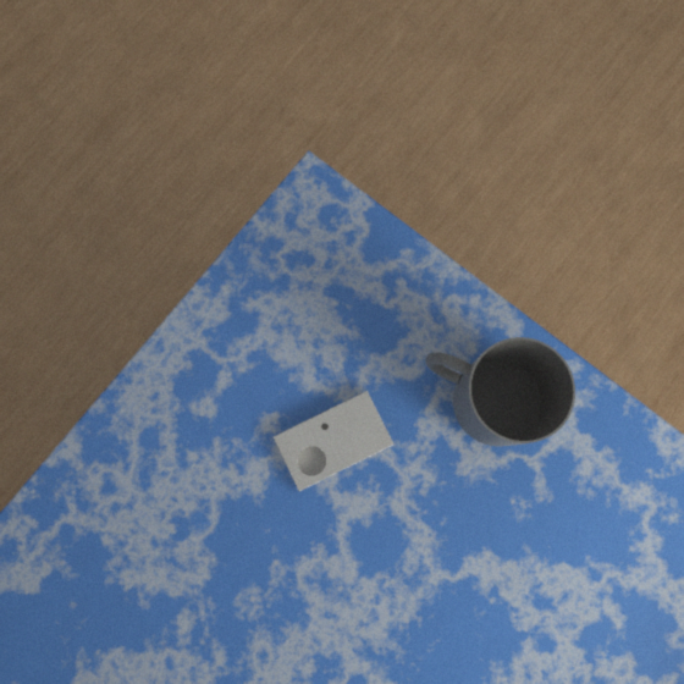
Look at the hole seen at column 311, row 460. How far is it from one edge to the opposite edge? Approx. 2.6 cm.
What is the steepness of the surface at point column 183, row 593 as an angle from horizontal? Approx. 0°.
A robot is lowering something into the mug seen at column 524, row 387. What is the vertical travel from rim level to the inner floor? Approx. 10.0 cm.
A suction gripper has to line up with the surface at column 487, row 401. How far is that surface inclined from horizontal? Approx. 0°.
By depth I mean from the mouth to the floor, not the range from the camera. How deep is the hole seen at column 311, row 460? Approx. 0.8 cm.
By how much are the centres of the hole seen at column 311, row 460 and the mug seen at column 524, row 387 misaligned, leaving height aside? Approx. 17.8 cm.
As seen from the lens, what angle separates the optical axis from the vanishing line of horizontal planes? Approx. 80°.
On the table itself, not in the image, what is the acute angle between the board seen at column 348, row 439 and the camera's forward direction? Approx. 65°.
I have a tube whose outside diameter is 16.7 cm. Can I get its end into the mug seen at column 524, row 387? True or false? False.
